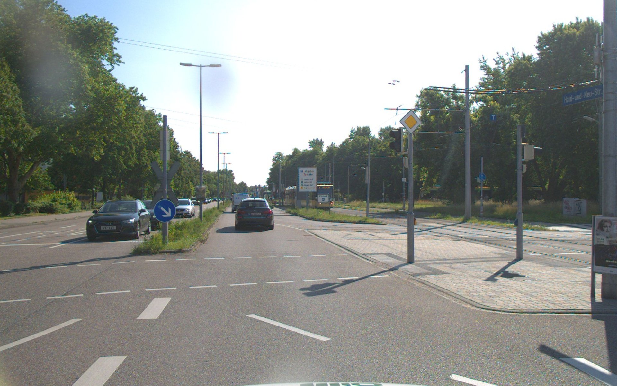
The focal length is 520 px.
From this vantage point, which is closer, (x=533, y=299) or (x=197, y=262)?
(x=533, y=299)

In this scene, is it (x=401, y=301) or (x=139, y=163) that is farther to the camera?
(x=139, y=163)

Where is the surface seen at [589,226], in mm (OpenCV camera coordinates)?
(14771, 1894, 27753)

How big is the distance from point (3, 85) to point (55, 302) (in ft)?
104

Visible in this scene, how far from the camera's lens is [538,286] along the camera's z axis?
9.14 metres

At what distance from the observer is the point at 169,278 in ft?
31.2

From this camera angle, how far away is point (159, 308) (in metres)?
6.99

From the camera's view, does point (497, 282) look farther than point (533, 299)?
Yes

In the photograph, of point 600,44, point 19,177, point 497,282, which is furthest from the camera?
point 19,177

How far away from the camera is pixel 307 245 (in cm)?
1649

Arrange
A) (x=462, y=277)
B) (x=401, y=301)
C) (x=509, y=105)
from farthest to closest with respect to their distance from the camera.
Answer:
1. (x=509, y=105)
2. (x=462, y=277)
3. (x=401, y=301)

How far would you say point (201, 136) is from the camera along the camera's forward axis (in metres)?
29.6

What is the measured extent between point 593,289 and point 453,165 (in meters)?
52.1

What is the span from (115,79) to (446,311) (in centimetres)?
4905

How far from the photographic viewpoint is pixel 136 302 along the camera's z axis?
289 inches

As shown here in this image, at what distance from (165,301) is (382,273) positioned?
4660mm

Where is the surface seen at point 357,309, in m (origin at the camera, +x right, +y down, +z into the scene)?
(0.59, 1.53, 6.99)

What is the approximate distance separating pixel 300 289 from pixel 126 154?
65407 millimetres

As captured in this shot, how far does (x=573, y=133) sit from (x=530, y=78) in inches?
280

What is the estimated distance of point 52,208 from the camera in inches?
1934

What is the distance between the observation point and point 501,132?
181 feet

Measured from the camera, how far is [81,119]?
4900 cm

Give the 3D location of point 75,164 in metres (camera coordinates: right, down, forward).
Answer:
(-29.81, -3.02, 64.98)
